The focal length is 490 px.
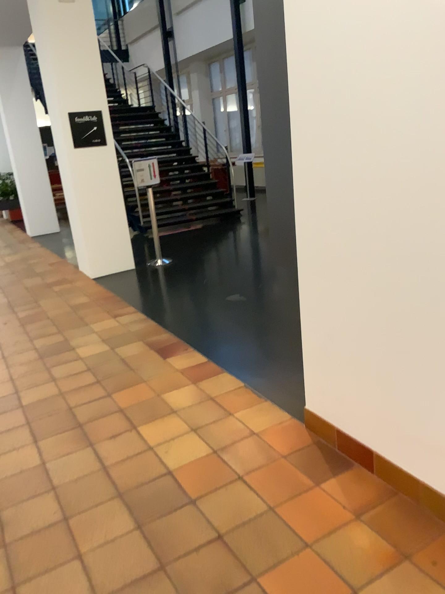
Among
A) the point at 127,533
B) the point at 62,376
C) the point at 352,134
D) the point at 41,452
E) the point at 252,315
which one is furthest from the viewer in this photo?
the point at 252,315

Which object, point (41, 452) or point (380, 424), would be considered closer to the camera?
point (380, 424)

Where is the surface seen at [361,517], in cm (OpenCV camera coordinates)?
(56, 91, 198)

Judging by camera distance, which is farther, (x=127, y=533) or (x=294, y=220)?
(x=294, y=220)

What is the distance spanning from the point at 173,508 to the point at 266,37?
82.5 inches

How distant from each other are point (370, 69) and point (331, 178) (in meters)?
0.44

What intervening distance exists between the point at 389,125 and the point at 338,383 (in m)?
1.17

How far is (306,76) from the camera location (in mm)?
2004

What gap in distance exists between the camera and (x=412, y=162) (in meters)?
1.65

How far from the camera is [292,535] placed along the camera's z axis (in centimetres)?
193

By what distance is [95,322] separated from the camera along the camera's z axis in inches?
181

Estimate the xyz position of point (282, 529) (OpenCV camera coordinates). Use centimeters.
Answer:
(24, 95, 197)

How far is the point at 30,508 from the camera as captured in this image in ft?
7.36

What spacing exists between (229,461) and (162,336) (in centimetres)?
185

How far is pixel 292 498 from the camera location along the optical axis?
2121 mm

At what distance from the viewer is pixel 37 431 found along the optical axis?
9.43 feet

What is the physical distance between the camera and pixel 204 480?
230cm

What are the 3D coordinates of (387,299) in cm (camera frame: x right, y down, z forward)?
(64, 3, 191)

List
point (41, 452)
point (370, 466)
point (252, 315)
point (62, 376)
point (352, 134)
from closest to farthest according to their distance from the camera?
point (352, 134), point (370, 466), point (41, 452), point (62, 376), point (252, 315)

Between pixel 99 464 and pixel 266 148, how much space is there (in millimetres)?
1772

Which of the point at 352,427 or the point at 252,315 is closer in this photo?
the point at 352,427

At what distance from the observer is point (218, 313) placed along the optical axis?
451 centimetres

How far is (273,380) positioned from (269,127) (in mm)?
1603
